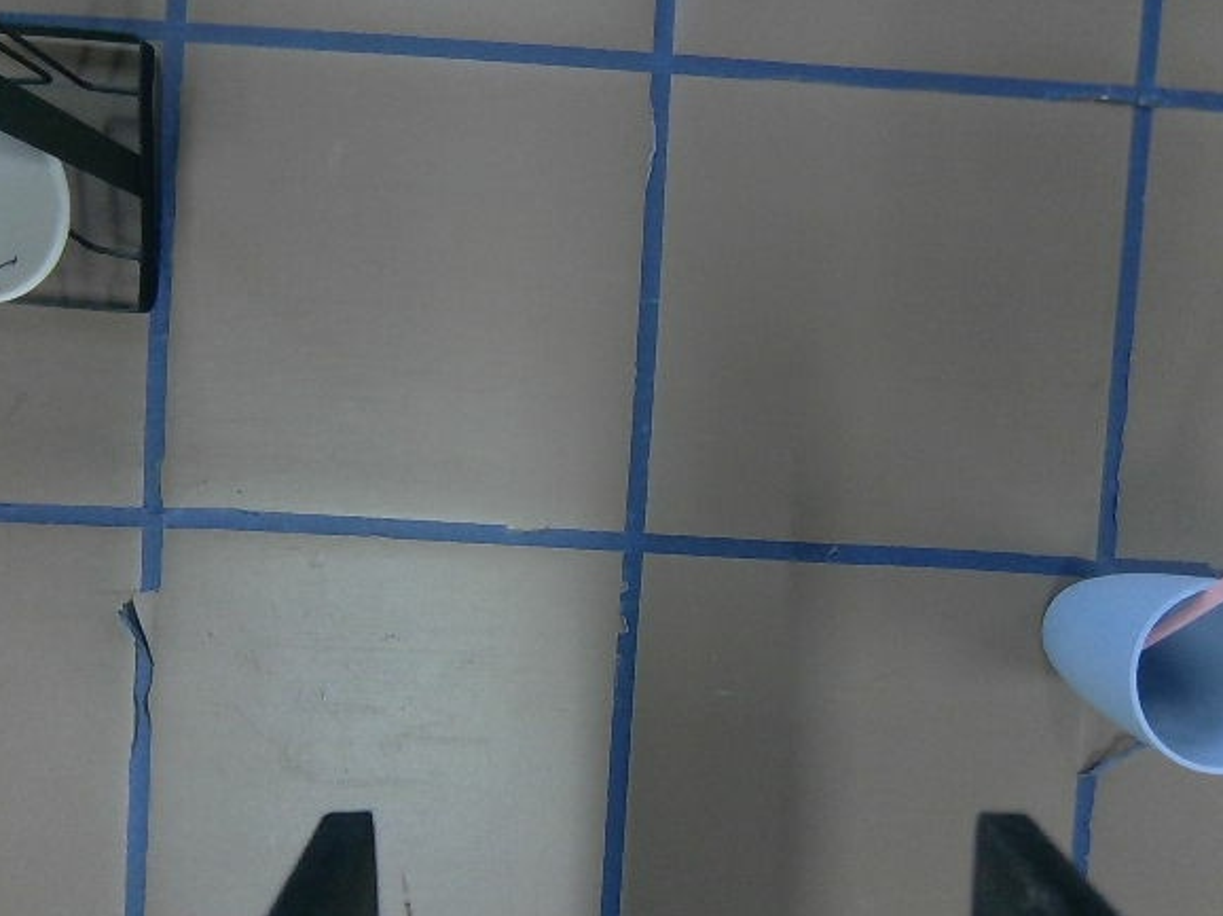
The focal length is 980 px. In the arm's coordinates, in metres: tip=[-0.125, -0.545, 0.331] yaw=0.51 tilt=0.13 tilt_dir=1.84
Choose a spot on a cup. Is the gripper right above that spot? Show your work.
Cup: at (1185, 692)
Going straight down, the gripper lands at: (603, 604)
Error right in the picture ≈ 0.277 m
Error up in the picture ≈ -0.045 m
Picture right, in the arm's axes = (cos(yaw), sin(yaw)) = (cos(0.51), sin(0.51)) = (0.873, 0.488)
Picture up, in the arm's axes = (-sin(yaw), cos(yaw)) = (-0.488, 0.873)
Move = error right × picture right + error up × picture up = 0.277 × (0.873, 0.488) + (-0.045) × (-0.488, 0.873) = (0.264, 0.096) m
Goal = tip + move = (-0.125, -0.545) + (0.264, 0.096) = (0.139, -0.449) m
Distance to move = √(0.264² + 0.096²) = 0.281 m
Lined up (within 0.02 m)? 0.281 ≥ 0.02, so no
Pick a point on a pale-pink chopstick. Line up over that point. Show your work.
Pale-pink chopstick: at (1209, 601)
Going straight down, the gripper lands at: (603, 604)
Error right in the picture ≈ 0.247 m
Error up in the picture ≈ 0.006 m
Picture right, in the arm's axes = (cos(yaw), sin(yaw)) = (cos(0.51), sin(0.51)) = (0.873, 0.488)
Picture up, in the arm's axes = (-sin(yaw), cos(yaw)) = (-0.488, 0.873)
Move = error right × picture right + error up × picture up = 0.247 × (0.873, 0.488) + 0.006 × (-0.488, 0.873) = (0.213, 0.126) m
Goal = tip + move = (-0.125, -0.545) + (0.213, 0.126) = (0.088, -0.419) m
Distance to move = √(0.213² + 0.126²) = 0.247 m
Lined up already (within 0.02 m)? 0.247 ≥ 0.02, so no
